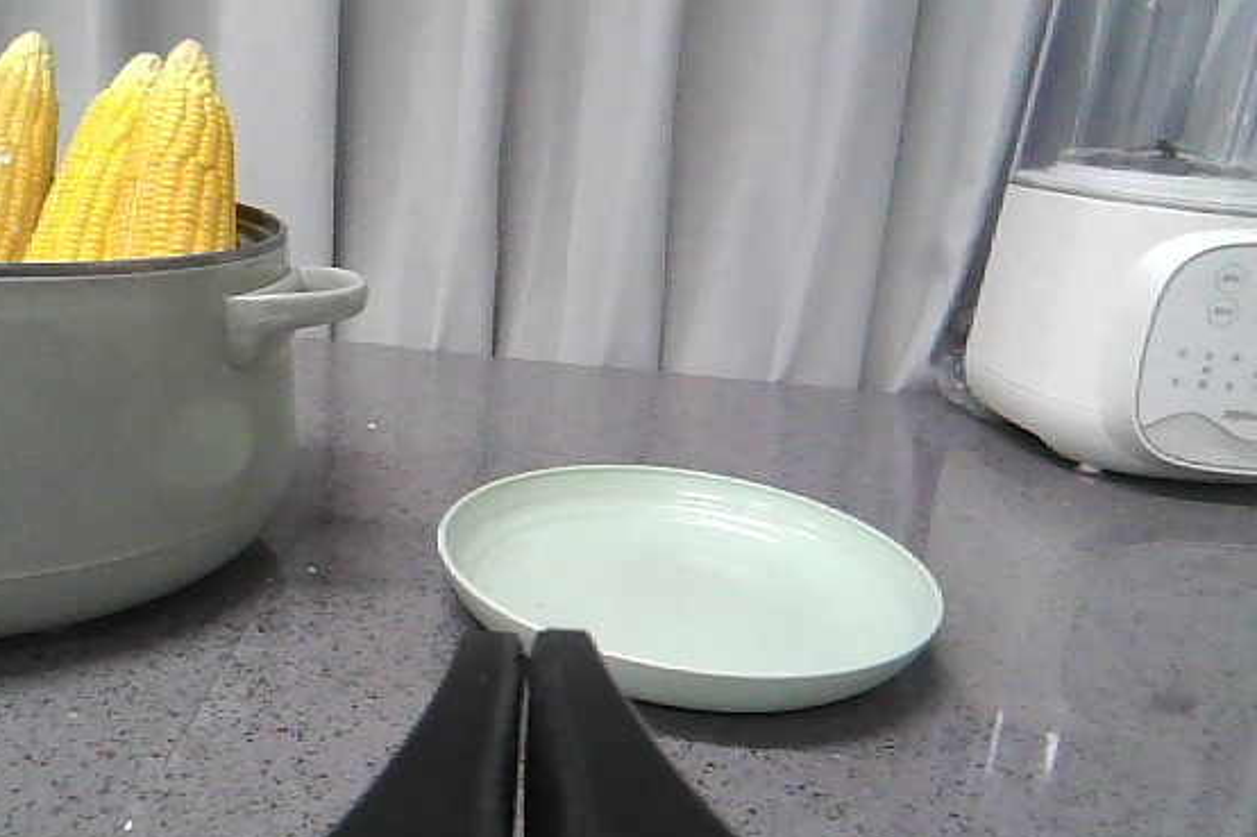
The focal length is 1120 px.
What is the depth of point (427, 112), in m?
0.823
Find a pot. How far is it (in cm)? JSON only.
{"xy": [44, 445], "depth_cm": 35.2}
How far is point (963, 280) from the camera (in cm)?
82.5
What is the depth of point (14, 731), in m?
0.346
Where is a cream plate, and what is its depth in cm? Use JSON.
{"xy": [724, 593], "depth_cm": 46.9}
